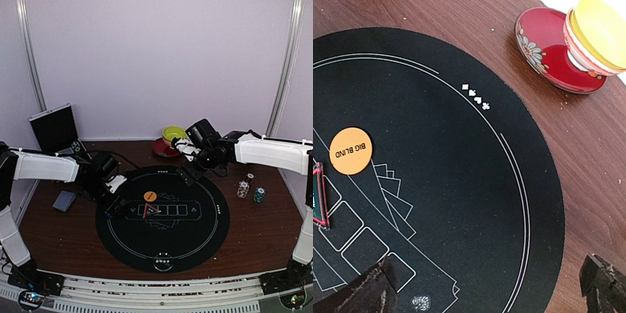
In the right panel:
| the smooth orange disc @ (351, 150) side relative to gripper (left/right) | Left |
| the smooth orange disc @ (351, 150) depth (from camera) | 19.7 cm |
